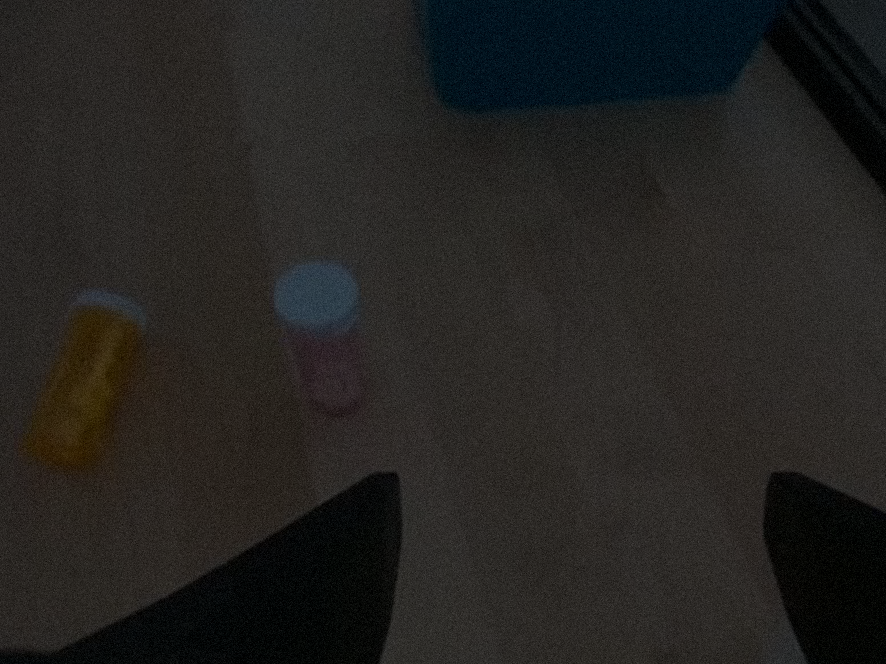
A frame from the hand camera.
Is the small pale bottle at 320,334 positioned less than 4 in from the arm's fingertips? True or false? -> false
